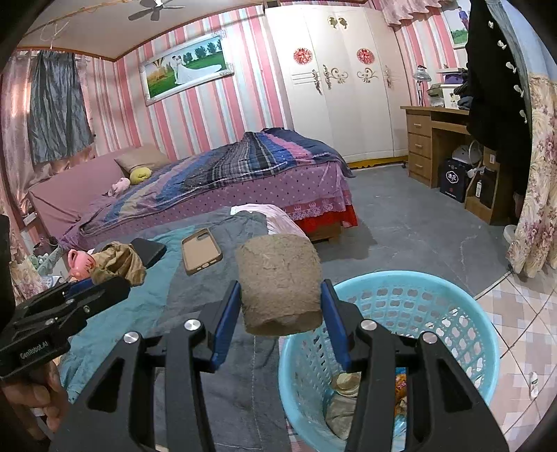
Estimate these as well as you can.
Is it the point at (126, 328) or the point at (253, 183) that's farther from the camera?
point at (253, 183)
Find the distance between the point at (150, 234) and the camera. Measure in inches. Leave out the unit.
21.0
How far away does the point at (328, 219) sit from the point where this was shot, in inches? Leave out the unit.
42.0
Is the camera more than 20 inches away from the point at (343, 183)? (Y/N)
Y
If you measured straight from the point at (154, 202) to the point at (150, 234) with a ruler, what would you get, in inches? Leave out the unit.
23.0
How far away does the point at (446, 234) sit from the point where this was shot, in inches? Leave out the unit.
38.8
